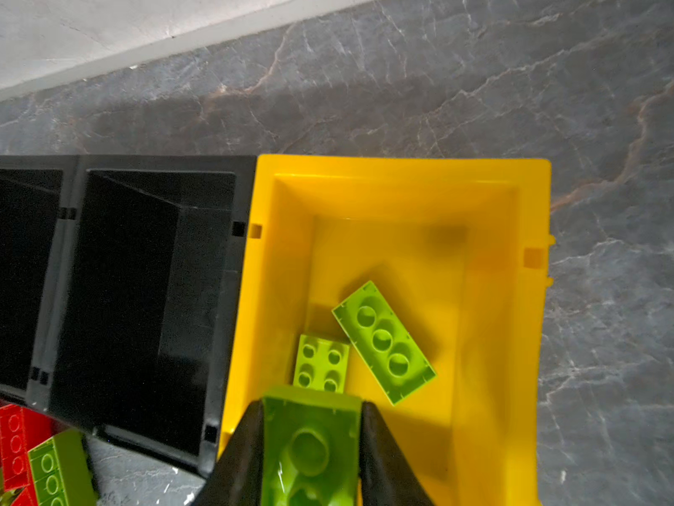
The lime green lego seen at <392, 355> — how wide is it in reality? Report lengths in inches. 1.2
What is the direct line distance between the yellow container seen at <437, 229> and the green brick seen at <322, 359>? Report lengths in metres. 0.106
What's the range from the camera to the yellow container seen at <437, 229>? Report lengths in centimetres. 18.1
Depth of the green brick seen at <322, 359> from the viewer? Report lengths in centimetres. 17.3
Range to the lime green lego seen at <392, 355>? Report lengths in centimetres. 16.6
